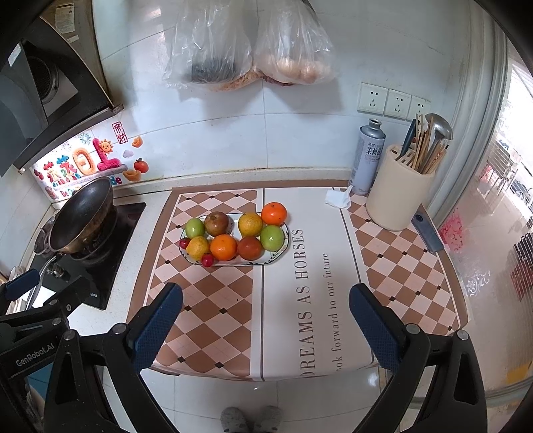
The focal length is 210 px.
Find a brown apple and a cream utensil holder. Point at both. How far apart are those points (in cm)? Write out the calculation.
Brown apple: at (217, 223), depth: about 49.4 cm
Cream utensil holder: at (398, 192), depth: about 43.3 cm
Offset in the image plane: about 45.9 cm
Depth offset = 49.4 - 43.3 = 6.1 cm
Straight-line distance = sqrt(offset in the image plane^2 + depth offset^2) = sqrt(45.9^2 + 6.1^2) = 46.3 cm
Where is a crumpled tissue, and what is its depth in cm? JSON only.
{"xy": [340, 198], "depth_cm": 59.8}
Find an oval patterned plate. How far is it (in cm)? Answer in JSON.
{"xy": [281, 248], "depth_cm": 48.3}
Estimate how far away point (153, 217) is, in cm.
61.0
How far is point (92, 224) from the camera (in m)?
0.41
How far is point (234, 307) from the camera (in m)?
0.42
